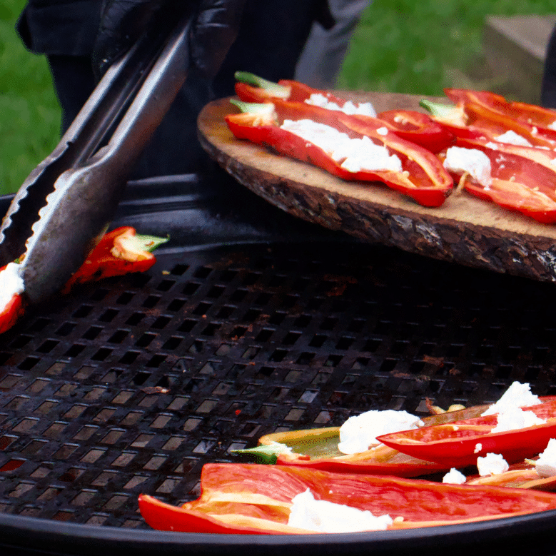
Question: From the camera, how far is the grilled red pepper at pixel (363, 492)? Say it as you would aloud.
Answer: Forty-eight centimetres

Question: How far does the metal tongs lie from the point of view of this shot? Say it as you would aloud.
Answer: Sixty-one centimetres

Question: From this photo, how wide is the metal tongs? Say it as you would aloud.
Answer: Four centimetres

